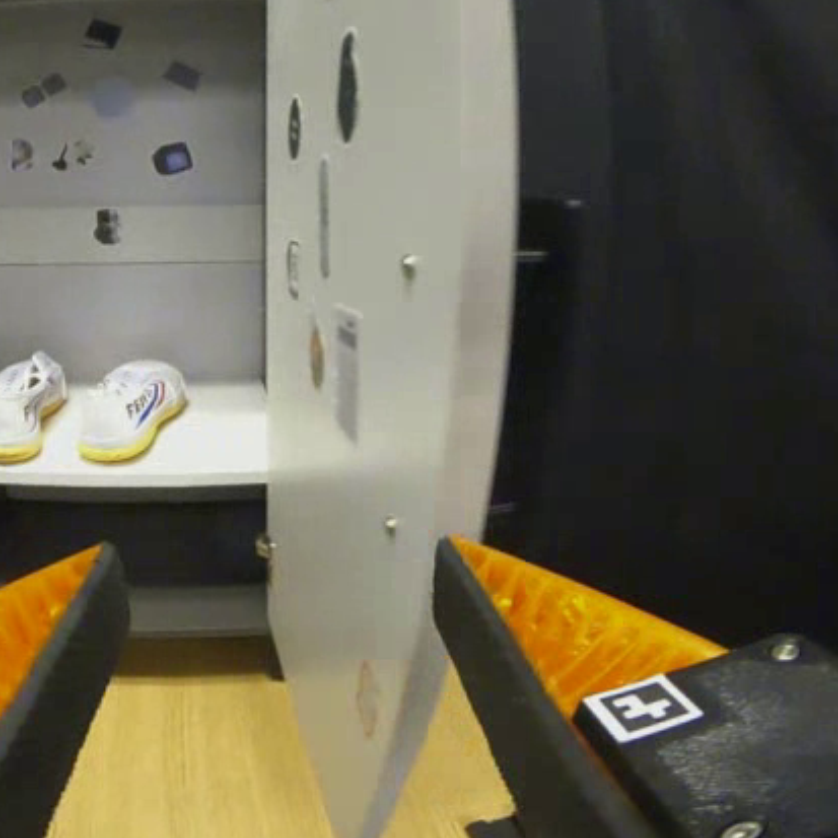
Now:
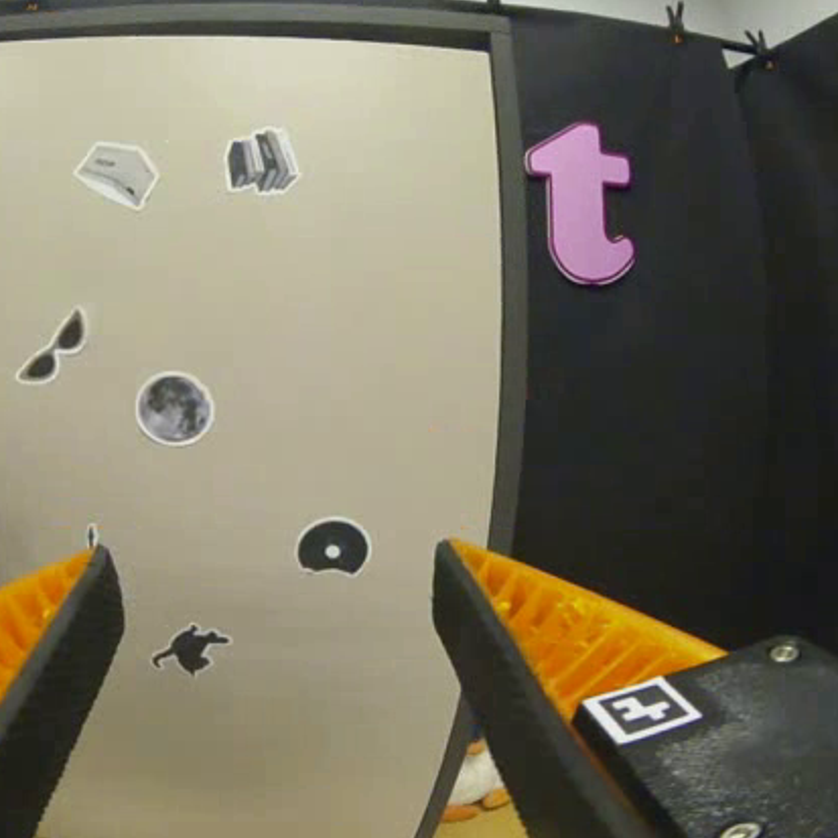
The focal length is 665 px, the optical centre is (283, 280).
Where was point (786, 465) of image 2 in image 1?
[633, 263]
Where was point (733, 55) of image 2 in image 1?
out of view
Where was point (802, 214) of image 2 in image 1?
[648, 38]
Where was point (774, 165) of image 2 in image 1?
out of view
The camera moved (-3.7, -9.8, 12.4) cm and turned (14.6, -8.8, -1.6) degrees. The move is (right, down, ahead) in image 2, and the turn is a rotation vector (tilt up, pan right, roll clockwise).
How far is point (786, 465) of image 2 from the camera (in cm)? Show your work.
In image 1: (633, 263)
Lens distortion: too large to triangulate
Depth ~ 78.6 cm
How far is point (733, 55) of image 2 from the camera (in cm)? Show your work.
In image 1: out of view, so can't triangulate
Depth ~ 101.2 cm
